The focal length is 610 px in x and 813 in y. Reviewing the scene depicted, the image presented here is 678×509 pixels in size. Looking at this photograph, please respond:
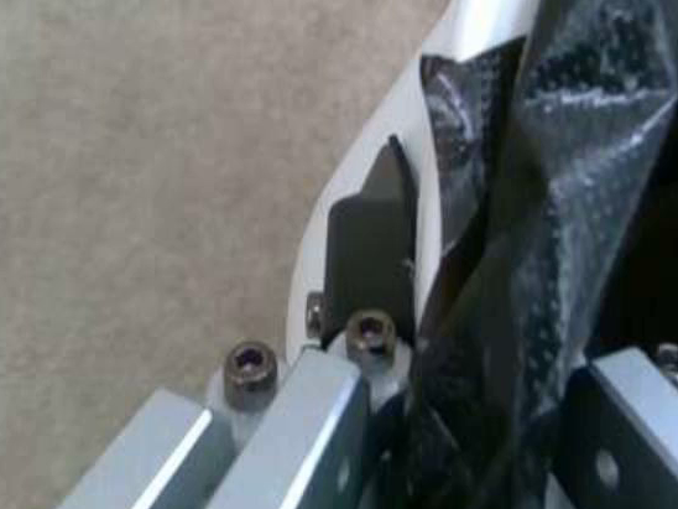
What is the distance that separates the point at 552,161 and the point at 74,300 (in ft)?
1.047

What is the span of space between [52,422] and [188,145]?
0.140m

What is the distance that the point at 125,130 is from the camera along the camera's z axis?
0.363m

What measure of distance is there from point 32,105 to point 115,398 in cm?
13.1

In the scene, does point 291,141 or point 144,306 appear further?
point 291,141

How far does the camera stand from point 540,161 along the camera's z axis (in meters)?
0.081

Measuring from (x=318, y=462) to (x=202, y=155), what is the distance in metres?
0.327

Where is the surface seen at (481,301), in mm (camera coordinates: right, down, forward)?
(20, 5, 86)

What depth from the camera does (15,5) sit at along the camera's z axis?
13.14 inches

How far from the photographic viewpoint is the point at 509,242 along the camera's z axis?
8.4 cm

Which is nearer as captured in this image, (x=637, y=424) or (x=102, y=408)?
(x=637, y=424)

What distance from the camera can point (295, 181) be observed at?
0.420m

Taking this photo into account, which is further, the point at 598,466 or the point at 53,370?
the point at 53,370

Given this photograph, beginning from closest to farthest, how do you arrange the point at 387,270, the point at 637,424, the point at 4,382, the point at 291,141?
the point at 637,424
the point at 387,270
the point at 4,382
the point at 291,141

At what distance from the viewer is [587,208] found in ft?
0.267

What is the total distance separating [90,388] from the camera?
348 mm

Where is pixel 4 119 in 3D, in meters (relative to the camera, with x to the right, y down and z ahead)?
(-0.181, -0.055, 0.330)

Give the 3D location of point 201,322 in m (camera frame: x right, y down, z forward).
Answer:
(-0.085, 0.031, 0.382)

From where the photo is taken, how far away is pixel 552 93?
83mm

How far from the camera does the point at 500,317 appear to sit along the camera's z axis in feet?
0.277

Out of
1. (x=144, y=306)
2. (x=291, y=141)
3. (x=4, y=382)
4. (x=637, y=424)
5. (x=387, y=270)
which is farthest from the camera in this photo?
(x=291, y=141)

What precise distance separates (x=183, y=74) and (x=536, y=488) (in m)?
0.339

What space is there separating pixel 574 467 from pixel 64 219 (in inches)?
12.45
